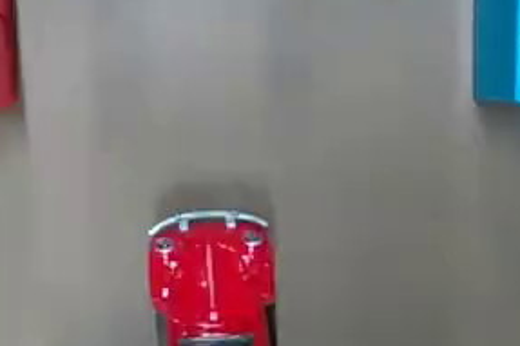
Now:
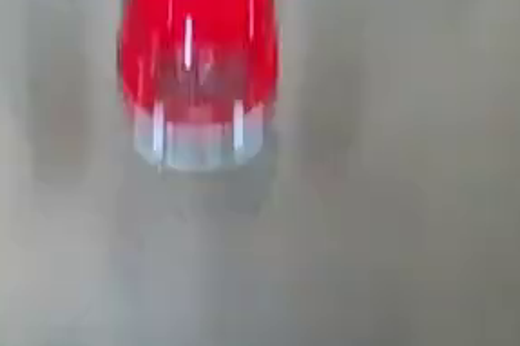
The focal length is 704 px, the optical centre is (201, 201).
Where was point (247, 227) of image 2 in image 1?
out of view
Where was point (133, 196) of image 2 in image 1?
out of view
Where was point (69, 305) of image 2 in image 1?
out of view
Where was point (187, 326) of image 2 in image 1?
out of view
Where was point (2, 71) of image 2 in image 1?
out of view
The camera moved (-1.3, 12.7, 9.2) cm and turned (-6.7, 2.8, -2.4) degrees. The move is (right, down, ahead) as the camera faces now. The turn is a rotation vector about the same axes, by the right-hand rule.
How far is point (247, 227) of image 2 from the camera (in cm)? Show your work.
Match in image 1: out of view, so can't triangulate
Estimated depth ≈ 22.3 cm
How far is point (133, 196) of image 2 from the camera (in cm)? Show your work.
Match in image 1: out of view, so can't triangulate
Estimated depth ≈ 21.9 cm
